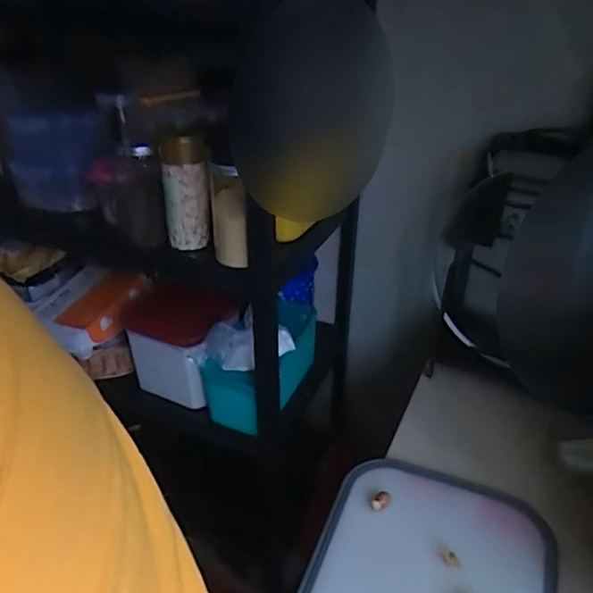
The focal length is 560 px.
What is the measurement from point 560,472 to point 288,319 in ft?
1.678

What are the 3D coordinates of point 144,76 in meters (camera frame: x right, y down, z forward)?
(-0.295, -0.427, 1.082)

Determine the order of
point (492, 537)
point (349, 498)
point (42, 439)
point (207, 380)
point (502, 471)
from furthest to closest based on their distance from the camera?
point (207, 380) > point (502, 471) > point (349, 498) > point (492, 537) > point (42, 439)

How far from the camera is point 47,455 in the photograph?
18.5cm

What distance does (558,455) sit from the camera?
2.608ft

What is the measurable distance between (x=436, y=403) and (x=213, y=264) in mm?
443

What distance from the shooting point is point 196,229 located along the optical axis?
0.844 m

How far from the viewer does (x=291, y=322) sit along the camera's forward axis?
1.042 m

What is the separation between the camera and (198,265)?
2.836 feet

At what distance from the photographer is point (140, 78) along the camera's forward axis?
108.9 centimetres

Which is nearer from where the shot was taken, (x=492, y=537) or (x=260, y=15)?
(x=492, y=537)

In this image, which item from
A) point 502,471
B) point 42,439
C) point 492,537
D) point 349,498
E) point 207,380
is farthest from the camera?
point 207,380

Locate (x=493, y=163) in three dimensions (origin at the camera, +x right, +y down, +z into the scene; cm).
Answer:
(30.9, -20.8, 87.6)

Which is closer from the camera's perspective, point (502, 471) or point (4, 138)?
point (502, 471)

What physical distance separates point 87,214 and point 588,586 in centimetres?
93.8

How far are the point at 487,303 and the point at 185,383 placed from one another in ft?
1.832

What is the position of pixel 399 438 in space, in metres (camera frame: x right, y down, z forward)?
(0.172, 0.237, 0.933)

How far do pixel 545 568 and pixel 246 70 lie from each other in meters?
0.802

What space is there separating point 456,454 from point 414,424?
84mm

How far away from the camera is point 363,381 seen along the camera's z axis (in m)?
1.383

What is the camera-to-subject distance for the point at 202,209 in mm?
823

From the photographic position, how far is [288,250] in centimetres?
85.2

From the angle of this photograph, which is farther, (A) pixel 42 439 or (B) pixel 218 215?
(B) pixel 218 215
